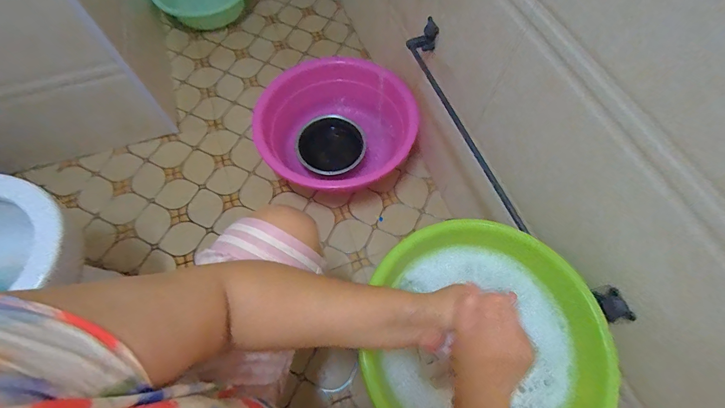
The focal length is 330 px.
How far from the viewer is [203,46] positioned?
1.196 meters

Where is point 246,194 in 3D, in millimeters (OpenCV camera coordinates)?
(-351, -27, 988)

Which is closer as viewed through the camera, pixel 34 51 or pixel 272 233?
pixel 272 233

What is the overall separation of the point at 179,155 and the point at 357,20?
0.799 m

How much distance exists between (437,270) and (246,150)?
2.439 ft

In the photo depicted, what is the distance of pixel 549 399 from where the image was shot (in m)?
0.452

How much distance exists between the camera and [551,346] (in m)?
0.480

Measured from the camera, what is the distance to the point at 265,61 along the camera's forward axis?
1187mm

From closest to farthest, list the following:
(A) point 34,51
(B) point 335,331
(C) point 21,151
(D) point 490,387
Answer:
(D) point 490,387, (B) point 335,331, (A) point 34,51, (C) point 21,151

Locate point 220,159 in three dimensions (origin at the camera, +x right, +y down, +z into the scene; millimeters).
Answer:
(-441, -140, 1017)

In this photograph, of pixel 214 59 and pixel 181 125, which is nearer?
pixel 181 125

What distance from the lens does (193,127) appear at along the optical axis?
3.499 feet

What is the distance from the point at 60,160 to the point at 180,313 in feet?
3.579

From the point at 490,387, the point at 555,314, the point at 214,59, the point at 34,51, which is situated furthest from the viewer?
the point at 214,59

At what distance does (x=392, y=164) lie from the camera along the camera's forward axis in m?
0.849

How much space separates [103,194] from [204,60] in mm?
563

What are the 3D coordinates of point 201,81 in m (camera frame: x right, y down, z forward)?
(-0.563, -0.429, 1.141)

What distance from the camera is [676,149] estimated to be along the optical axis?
0.358 metres

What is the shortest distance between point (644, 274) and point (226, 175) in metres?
0.988

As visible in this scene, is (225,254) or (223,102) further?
(223,102)

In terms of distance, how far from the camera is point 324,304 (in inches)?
13.82

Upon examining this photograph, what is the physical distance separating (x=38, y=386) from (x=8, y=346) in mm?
26

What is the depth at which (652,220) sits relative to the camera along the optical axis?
1.321ft
